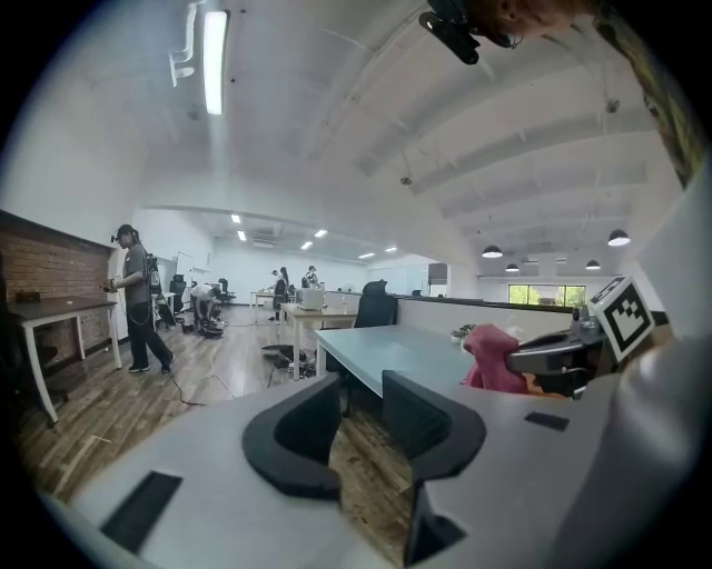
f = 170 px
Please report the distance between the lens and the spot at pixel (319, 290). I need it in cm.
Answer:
207.3 centimeters
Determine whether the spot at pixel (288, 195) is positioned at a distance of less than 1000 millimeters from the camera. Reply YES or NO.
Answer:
NO
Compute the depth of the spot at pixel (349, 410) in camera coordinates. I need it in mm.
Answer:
1286 millimeters
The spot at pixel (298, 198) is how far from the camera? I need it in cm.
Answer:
269.7 centimeters
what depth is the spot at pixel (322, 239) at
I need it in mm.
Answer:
5440 millimeters
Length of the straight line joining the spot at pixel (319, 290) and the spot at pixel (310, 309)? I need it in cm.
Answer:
26.1 centimeters
